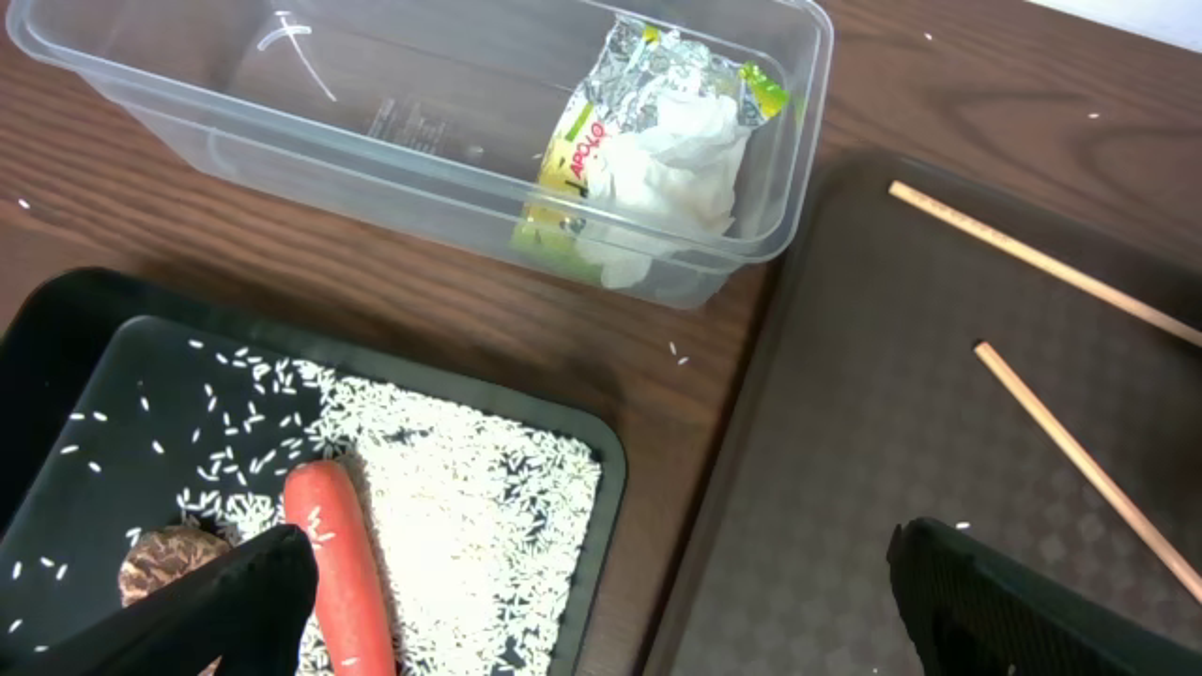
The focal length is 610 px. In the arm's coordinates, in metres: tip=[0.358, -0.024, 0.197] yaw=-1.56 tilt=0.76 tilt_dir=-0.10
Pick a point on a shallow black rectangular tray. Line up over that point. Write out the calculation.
Shallow black rectangular tray: at (94, 348)
Where the gripper would land: (557, 536)
Offset right in the image ≈ -0.224 m
Offset up in the image ≈ 0.082 m
Image right, in the arm's axes = (cos(yaw), sin(yaw)) = (cos(-1.56), sin(-1.56)) = (0.011, -1.000)
Image up, in the arm's axes = (-sin(yaw), cos(yaw)) = (1.000, 0.011)
Move = offset right * image right + offset up * image up = -0.224 * (0.011, -1.000) + 0.082 * (1.000, 0.011) = (0.080, 0.225) m
Goal = tip + move = (0.358, -0.024) + (0.080, 0.225) = (0.438, 0.201) m
Length of the move = sqrt(0.080^2 + 0.225^2) = 0.239 m
Lined up before the move (within 0.02 m)? 0.239 >= 0.02, so no
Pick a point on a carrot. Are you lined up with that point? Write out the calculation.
Carrot: at (323, 509)
Where the gripper would land: (557, 536)
Offset right in the image ≈ -0.100 m
Offset up in the image ≈ 0.009 m
Image right, in the arm's axes = (cos(yaw), sin(yaw)) = (cos(-1.56), sin(-1.56)) = (0.011, -1.000)
Image up, in the arm's axes = (-sin(yaw), cos(yaw)) = (1.000, 0.011)
Move = offset right * image right + offset up * image up = -0.100 * (0.011, -1.000) + 0.009 * (1.000, 0.011) = (0.008, 0.100) m
Goal = tip + move = (0.358, -0.024) + (0.008, 0.100) = (0.366, 0.076) m
Length of the move = sqrt(0.008^2 + 0.100^2) = 0.100 m
Lined up (within 0.02 m)? 0.100 >= 0.02, so no
